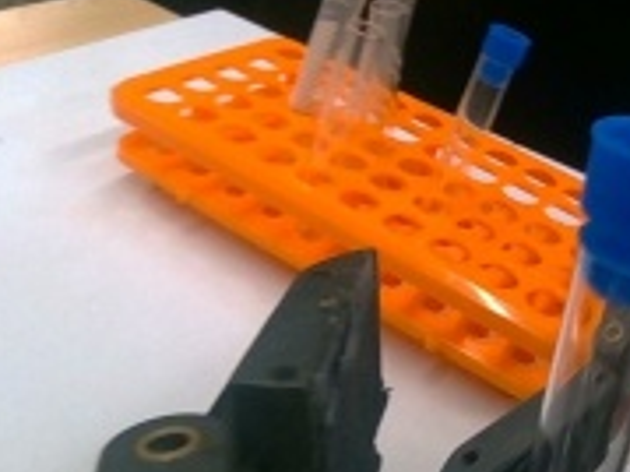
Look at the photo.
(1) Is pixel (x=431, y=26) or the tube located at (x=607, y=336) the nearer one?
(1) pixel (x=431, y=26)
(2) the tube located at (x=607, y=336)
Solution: 2
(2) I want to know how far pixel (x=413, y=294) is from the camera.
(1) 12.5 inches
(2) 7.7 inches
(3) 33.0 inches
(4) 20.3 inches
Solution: 1
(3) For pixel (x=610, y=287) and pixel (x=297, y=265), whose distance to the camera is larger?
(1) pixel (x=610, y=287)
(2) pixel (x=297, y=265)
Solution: 2
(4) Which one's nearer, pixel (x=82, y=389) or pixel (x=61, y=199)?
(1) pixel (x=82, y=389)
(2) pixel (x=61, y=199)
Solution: 1
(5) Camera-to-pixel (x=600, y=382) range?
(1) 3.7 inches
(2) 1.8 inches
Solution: 1
